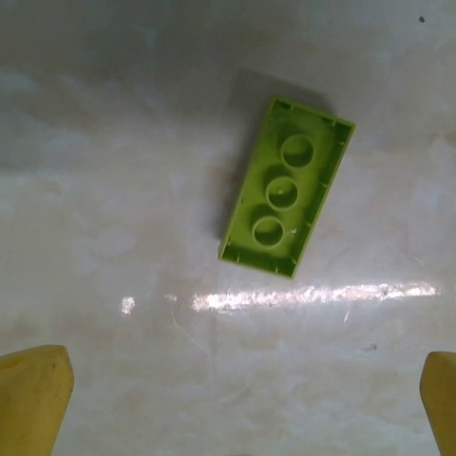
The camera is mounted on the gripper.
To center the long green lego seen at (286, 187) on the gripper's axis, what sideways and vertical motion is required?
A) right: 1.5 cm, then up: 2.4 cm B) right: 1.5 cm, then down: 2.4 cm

A)

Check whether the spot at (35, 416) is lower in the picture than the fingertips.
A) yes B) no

A)

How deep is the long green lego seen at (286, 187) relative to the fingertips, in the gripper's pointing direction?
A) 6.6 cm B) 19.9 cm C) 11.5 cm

A)

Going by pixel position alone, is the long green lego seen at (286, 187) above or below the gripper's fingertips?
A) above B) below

A)

